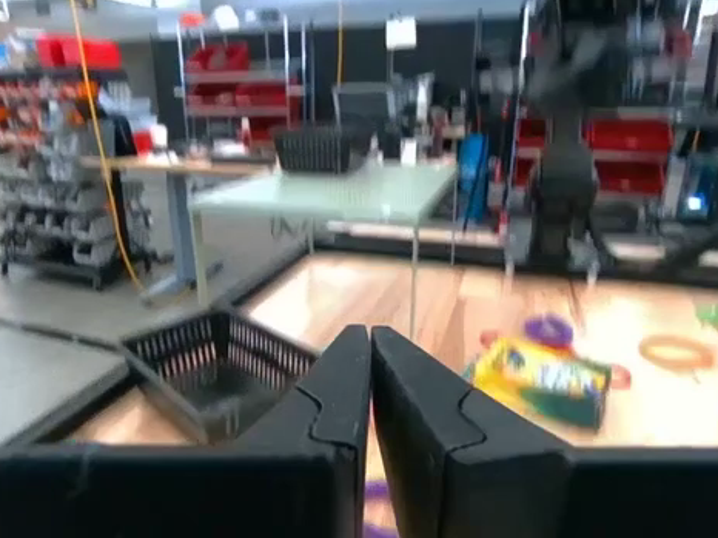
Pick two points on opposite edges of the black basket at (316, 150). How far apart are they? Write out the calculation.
True span ≈ 11.8 cm
Edge pixels: (276, 150), (369, 150)
Span in pixels = 369 - 276 = 93 px
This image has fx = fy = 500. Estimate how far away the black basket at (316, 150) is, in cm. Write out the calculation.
Distance from the camera = focal length × true span / span in pixels = 500 × 11.8 / 93 = 63.4 cm
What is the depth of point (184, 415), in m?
0.346
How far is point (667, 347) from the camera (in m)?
0.506
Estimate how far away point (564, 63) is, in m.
0.379
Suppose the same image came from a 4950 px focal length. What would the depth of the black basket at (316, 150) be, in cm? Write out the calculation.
Distance from the camera = focal length × true span / span in pixels = 4950 × 11.8 / 93 = 628.1 cm
